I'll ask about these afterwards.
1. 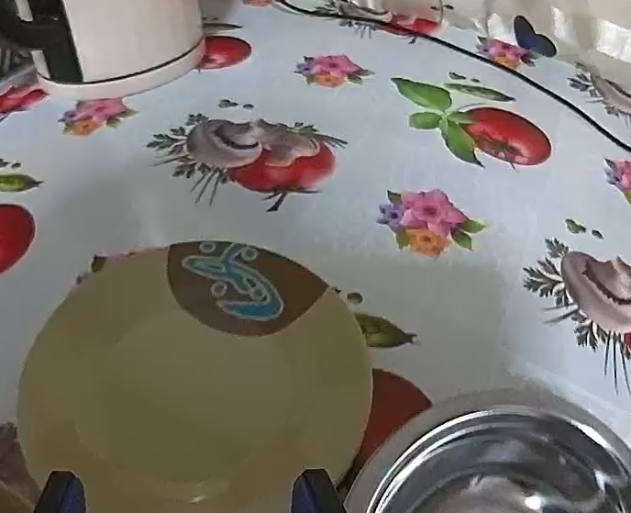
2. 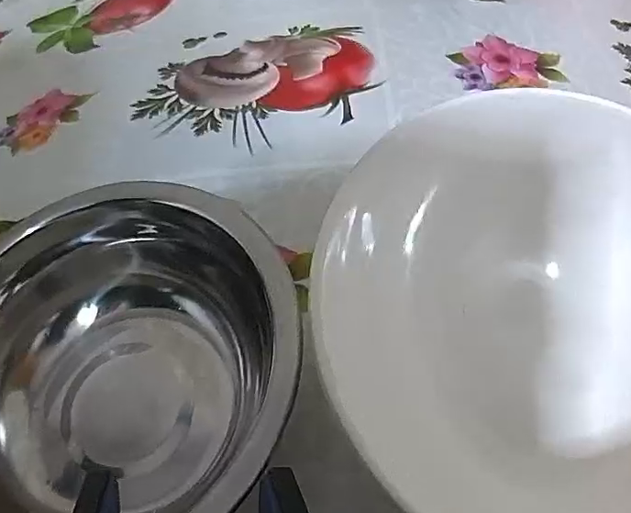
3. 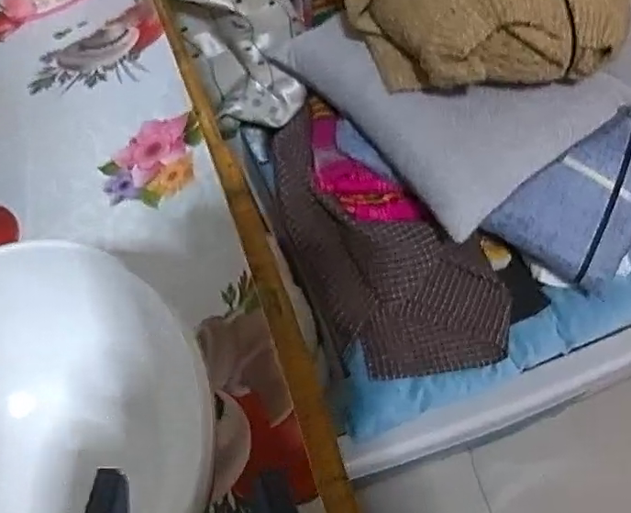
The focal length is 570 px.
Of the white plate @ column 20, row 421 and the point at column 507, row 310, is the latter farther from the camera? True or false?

True.

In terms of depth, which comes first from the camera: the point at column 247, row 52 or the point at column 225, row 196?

point at column 225, row 196

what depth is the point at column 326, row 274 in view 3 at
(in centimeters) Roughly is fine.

52

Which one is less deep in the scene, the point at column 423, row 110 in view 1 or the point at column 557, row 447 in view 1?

point at column 557, row 447 in view 1

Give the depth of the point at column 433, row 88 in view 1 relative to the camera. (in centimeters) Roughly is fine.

42

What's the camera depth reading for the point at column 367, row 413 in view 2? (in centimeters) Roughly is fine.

9

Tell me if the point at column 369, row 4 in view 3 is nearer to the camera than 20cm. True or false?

False.

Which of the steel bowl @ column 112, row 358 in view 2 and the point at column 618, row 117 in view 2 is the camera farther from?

steel bowl @ column 112, row 358 in view 2

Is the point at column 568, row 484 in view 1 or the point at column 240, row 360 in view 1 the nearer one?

point at column 568, row 484 in view 1

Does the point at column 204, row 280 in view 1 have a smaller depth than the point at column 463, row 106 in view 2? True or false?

False.

